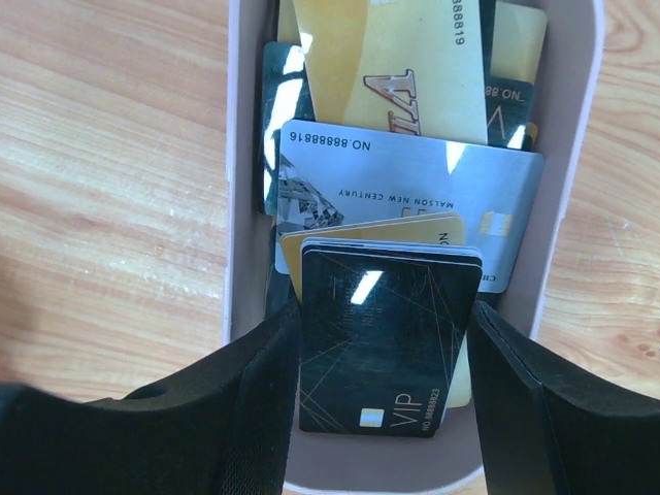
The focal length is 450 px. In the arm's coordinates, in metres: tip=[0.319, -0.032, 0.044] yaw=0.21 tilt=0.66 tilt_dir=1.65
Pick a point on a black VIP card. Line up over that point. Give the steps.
Black VIP card: at (387, 330)
Going straight down, the gripper lands at: (391, 307)
Error right in the picture ~ -0.001 m
Error up in the picture ~ -0.006 m
Picture right, in the arm's axes = (cos(yaw), sin(yaw)) = (cos(0.21), sin(0.21)) = (0.978, 0.208)
Picture up, in the arm's axes = (-sin(yaw), cos(yaw)) = (-0.208, 0.978)
Move = error right * picture right + error up * picture up = -0.001 * (0.978, 0.208) + (-0.006) * (-0.208, 0.978) = (0.000, -0.006) m
New position = tip + move = (0.319, -0.032) + (0.000, -0.006) = (0.319, -0.038) m
Length of the move = sqrt(0.000**2 + (-0.006)**2) = 0.006 m
Lined up before moving (within 0.02 m)? 0.006 < 0.02, so yes
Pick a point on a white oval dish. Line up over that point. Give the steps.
White oval dish: at (242, 206)
Going straight down, the gripper lands at: (391, 307)
Error right in the picture ~ -0.046 m
Error up in the picture ~ 0.034 m
Picture right, in the arm's axes = (cos(yaw), sin(yaw)) = (cos(0.21), sin(0.21)) = (0.978, 0.208)
Picture up, in the arm's axes = (-sin(yaw), cos(yaw)) = (-0.208, 0.978)
Move = error right * picture right + error up * picture up = -0.046 * (0.978, 0.208) + 0.034 * (-0.208, 0.978) = (-0.052, 0.024) m
New position = tip + move = (0.319, -0.032) + (-0.052, 0.024) = (0.267, -0.008) m
Length of the move = sqrt((-0.052)**2 + 0.024**2) = 0.057 m
Lined up before moving (within 0.02 m)? 0.057 >= 0.02, so no
